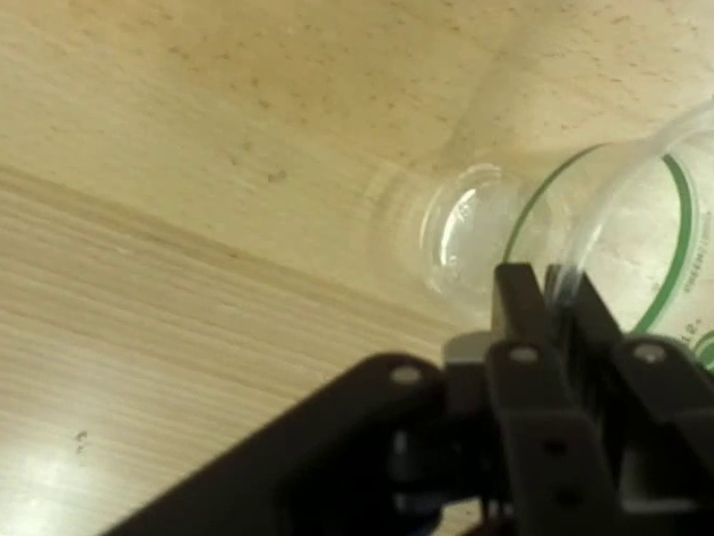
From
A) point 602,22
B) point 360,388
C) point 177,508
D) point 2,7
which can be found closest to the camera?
point 177,508

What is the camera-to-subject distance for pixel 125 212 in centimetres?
24.6

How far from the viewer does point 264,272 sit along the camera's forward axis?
0.256m

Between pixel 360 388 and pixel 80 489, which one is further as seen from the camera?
pixel 80 489

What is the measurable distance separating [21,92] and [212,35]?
2.21 inches

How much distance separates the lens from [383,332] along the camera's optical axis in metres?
0.267

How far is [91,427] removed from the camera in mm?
263

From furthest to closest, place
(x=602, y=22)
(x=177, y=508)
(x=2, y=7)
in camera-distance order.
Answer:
(x=602, y=22) > (x=2, y=7) > (x=177, y=508)

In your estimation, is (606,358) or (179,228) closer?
(606,358)

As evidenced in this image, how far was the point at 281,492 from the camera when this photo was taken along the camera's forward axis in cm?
9.4

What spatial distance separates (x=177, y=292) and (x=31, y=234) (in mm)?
45

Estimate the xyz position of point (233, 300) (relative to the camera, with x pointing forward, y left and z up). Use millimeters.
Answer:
(258, 40, -11)

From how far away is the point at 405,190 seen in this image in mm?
255

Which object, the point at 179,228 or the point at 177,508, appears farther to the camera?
the point at 179,228

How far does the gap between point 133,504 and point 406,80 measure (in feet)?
0.551

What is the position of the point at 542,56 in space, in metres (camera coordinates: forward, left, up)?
(0.250, -0.059, 0.067)

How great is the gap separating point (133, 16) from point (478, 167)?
11.3 centimetres

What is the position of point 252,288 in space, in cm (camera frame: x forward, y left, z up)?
(25.7, 3.3, -0.7)

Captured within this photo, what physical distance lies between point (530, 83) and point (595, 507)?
19.2cm

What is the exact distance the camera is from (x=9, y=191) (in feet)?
0.787

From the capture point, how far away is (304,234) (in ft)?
0.836

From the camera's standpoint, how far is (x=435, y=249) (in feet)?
0.859

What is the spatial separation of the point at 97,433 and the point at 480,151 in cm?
15.5
